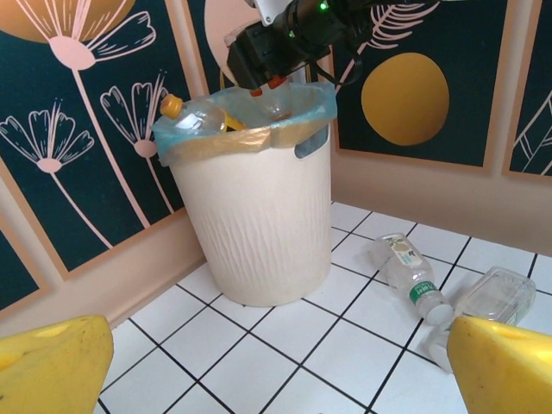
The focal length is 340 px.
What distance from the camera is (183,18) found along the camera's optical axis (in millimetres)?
582

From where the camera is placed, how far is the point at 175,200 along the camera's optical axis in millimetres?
654

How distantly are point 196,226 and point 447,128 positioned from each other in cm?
49.4

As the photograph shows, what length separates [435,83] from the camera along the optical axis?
2.026 ft

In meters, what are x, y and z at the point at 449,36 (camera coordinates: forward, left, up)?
(0.569, -0.295, 0.290)

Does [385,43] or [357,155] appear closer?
[385,43]

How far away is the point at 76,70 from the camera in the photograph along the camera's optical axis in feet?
1.577

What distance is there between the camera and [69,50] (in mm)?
469

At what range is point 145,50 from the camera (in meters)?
0.546

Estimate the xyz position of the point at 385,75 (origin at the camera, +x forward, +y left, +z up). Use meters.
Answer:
(0.670, -0.219, 0.264)

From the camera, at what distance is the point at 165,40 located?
1.858 ft

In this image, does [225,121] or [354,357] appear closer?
[354,357]

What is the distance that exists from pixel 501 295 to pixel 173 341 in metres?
0.465

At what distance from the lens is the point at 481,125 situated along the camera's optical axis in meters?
0.597

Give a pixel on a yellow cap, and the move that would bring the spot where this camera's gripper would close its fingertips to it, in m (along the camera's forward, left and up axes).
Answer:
[172,107], offset (0.370, 0.140, 0.173)

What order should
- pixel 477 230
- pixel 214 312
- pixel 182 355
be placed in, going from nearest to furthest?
pixel 182 355 → pixel 214 312 → pixel 477 230

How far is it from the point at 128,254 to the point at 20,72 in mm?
316

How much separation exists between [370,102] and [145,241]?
0.531 m
